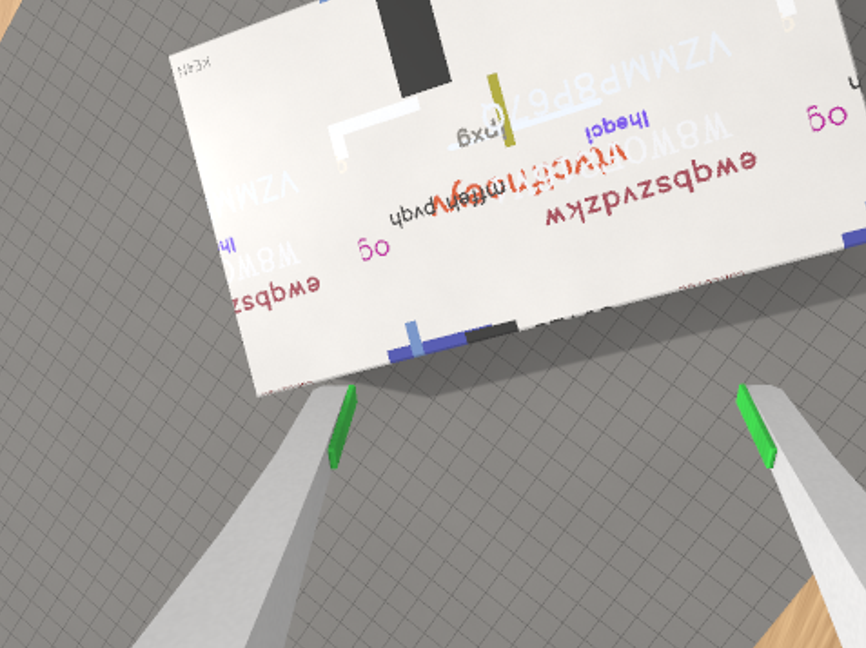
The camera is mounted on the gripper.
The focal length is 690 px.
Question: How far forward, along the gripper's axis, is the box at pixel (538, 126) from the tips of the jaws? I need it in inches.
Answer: around 4.4 in

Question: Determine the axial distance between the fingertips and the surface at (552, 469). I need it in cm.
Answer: around 9.7 cm

